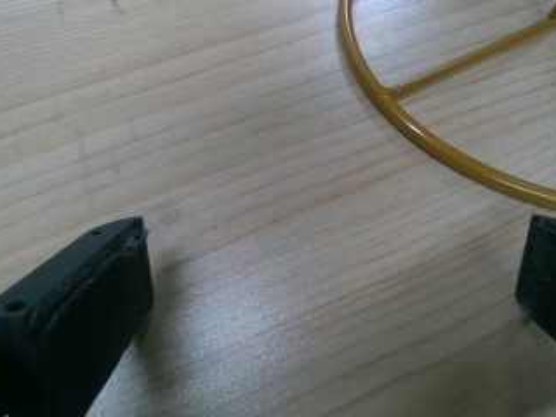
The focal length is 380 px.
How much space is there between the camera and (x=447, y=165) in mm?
114

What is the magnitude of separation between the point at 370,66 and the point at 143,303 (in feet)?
0.342

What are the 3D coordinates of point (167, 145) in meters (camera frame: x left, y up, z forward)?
(0.035, 0.020, 0.123)

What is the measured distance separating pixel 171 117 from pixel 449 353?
109 mm

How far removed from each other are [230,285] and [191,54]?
0.086 metres

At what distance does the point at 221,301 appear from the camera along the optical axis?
0.103 m

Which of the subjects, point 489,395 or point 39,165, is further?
point 39,165

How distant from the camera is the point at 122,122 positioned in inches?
5.03

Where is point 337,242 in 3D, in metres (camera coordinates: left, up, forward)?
(-0.017, -0.010, 0.107)

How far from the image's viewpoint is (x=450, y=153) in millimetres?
112

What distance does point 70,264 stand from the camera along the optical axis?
0.067 meters

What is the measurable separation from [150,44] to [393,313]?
0.412ft

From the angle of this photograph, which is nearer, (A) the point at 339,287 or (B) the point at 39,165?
(A) the point at 339,287

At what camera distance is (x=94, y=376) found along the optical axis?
6.8cm

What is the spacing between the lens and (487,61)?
5.06 inches

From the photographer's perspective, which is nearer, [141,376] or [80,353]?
[80,353]

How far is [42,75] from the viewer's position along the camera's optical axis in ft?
0.453

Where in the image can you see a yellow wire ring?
(449, 157)
